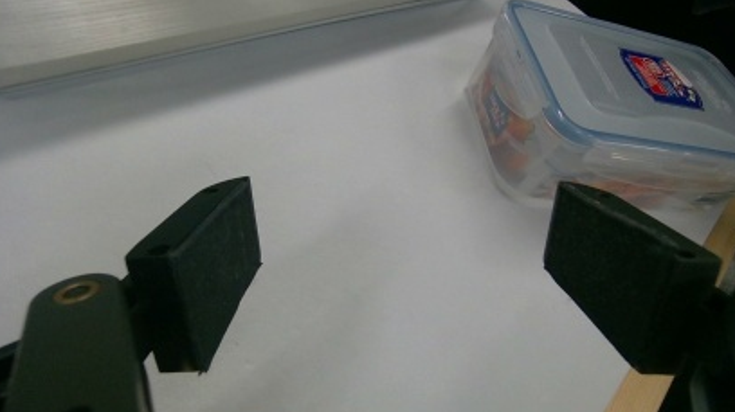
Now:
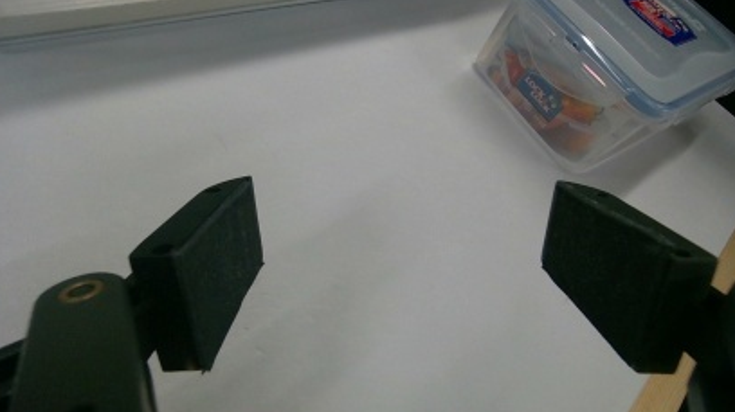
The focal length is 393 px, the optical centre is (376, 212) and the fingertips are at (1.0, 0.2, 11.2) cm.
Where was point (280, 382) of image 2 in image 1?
[271, 390]
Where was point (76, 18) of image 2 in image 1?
[72, 63]
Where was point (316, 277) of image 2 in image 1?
[305, 289]
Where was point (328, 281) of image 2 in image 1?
[318, 292]
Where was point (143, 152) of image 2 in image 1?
[135, 181]
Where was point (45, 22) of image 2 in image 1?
[44, 69]
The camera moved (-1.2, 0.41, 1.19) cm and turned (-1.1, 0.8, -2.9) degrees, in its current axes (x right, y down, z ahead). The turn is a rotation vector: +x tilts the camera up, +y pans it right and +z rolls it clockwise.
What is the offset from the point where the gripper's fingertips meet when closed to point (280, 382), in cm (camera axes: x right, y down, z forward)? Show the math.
Match in image 1: (271, 390)
Lens distortion: small
Corrected for the turn = (271, 390) rotated by (1.1, -0.8, 2.9) degrees = (257, 376)
Shift in x = 257 − 280 = -23 px
Pixels from centre = 257 − 376 = -119 px
Depth = (focal length × move right − pixels from centre × move ahead) / shift = (393 × (-1.2) − (-119) × 1.19) / (-23) = (-471.6 − (-141.61)) / (-23) = -329.99 / (-23) = 14.3 cm
Right of the camera = (x − centre x) × depth / focal length = (280 − 376) × 14.3 / 393 = -3.5 cm
Down from the camera = (y − centre y) × depth / focal length = (382 − 212) × 14.3 / 393 = 6.2 cm
Offset = (right, down, depth) − fingertips = (-3.5, 6.2, 14.3) − (1.0, 0.2, 11.2) = (-4.5, 6.0, 3.1) cm
Between the fingers? no
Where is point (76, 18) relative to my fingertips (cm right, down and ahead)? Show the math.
Match in image 1: (72, 63)
Lens distortion: small
Corrected for the turn = (72, 63) rotated by (1.1, -0.8, 2.9) degrees = (69, 37)
Shift in y = 37 − 18 = 19 px
Pixels from centre = 37 − 212 = -175 px
Depth = (focal length × move down − pixels from centre × move ahead) / shift = (393 × 0.41 − (-175) × 1.19) / 19 = (161.13 − (-208.25)) / 19 = 369.38 / 19 = 19.4 cm
Right of the camera ≈ -15.0 cm
Down from the camera ≈ -9.7 cm
Offset = (right, down, depth) − fingertips = (-15.0, -9.7, 19.4) − (1.0, 0.2, 11.2) = (-16.0, -9.9, 8.2) cm
Between the fingers? no
